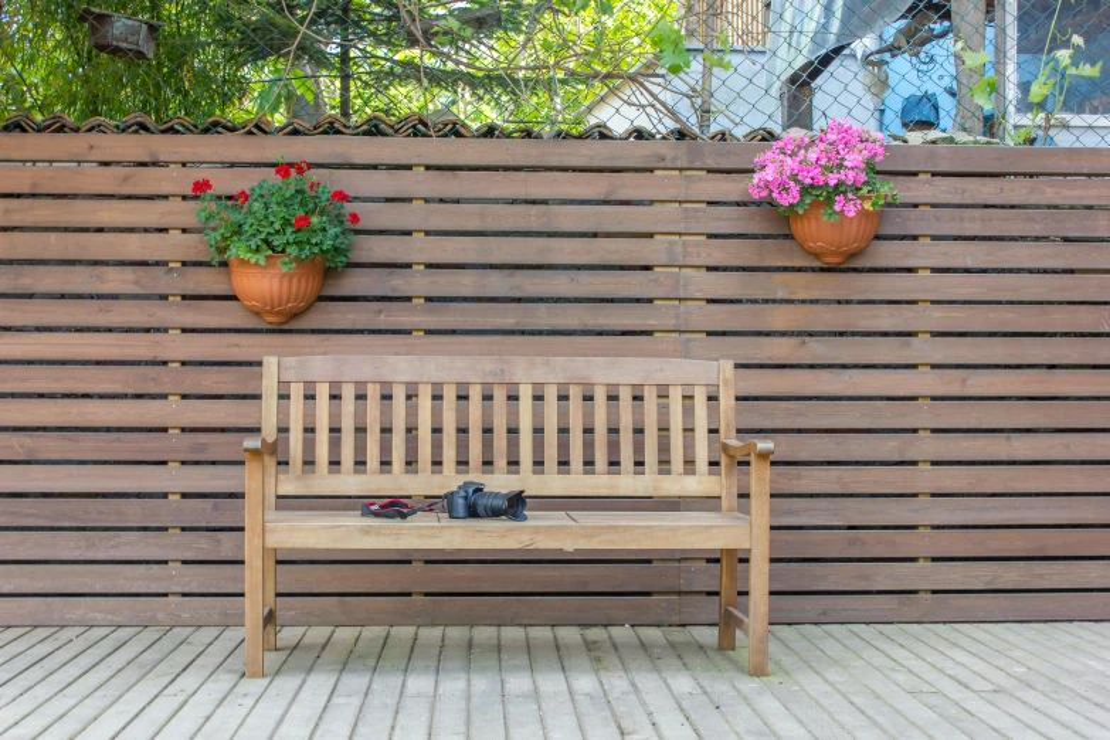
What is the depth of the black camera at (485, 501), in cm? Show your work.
Edges: (443, 499), (526, 502)
Physical size ≈ 26.6 cm
Size in the image = √((526 − 443)² + (502 − 499)²) = 83 px
Focal length ≈ 1120 px
Distance from the camera = focal length × physical size ÷ size in the image = 1120 × 26.6 ÷ 83 = 358.9 cm
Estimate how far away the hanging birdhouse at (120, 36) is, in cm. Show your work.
Edges: (78, 16), (158, 32)
Physical size ≈ 33.1 cm
Size in the image = √((158 − 78)² + (32 − 16)²) = 82 px
Distance from the camera = focal length × physical size ÷ size in the image = 1120 × 33.1 ÷ 82 = 452.1 cm
